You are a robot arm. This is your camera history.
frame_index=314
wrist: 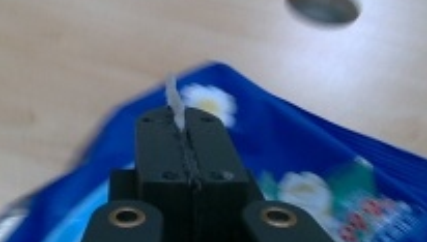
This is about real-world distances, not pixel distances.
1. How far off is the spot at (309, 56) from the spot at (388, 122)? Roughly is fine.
approximately 6 cm
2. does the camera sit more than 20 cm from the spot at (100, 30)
yes
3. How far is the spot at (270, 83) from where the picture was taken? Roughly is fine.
approximately 27 cm
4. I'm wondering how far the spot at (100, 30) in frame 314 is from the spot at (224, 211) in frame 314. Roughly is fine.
approximately 23 cm
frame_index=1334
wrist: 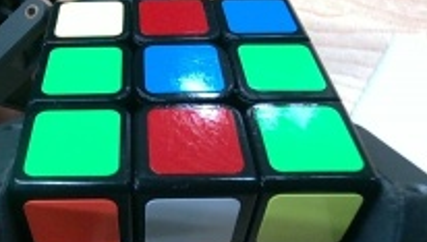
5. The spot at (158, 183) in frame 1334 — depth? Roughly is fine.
approximately 7 cm
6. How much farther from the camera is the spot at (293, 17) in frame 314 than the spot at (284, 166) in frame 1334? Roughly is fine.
24 cm
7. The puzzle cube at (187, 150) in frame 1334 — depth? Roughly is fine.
approximately 7 cm
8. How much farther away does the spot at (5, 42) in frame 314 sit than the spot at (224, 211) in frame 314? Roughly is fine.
approximately 18 cm
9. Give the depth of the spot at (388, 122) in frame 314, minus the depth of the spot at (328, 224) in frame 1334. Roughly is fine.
18 cm
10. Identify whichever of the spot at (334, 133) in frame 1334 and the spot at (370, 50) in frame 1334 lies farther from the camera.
the spot at (370, 50) in frame 1334
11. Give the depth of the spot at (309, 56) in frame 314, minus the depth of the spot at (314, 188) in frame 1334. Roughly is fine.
22 cm
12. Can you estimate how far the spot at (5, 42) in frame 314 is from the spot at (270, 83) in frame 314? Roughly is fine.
approximately 16 cm
